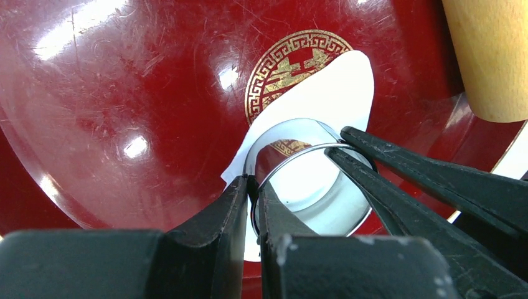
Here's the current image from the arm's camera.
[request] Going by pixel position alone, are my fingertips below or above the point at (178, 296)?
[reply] Above.
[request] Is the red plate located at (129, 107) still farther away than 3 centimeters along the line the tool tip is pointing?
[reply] No.
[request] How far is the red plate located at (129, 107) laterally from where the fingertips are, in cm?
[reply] Left by 5.8 centimeters.
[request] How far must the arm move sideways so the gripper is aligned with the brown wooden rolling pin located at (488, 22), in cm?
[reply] Right by 11.0 centimeters.
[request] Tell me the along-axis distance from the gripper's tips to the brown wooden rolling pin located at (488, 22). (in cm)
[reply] 4.6 centimeters.
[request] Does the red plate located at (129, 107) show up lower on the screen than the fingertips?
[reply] No.
